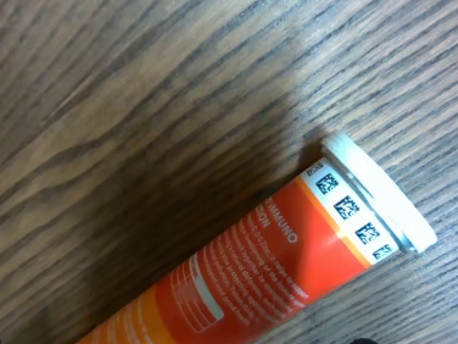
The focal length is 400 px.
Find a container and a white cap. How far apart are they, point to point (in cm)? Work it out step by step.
Container: pixel (339, 218), depth ~ 8.8 cm
White cap: pixel (396, 210), depth ~ 8.4 cm
Difference in the image plane ~ 1.1 cm
Depth difference = 8.8 - 8.4 = 0.4 cm
Total distance = sqrt(difference in the image plane**2 + depth difference**2) = sqrt(1.1**2 + 0.4**2) = 1.2 cm
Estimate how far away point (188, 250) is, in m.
0.127
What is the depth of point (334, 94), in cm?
10.8
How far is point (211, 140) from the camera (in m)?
0.116
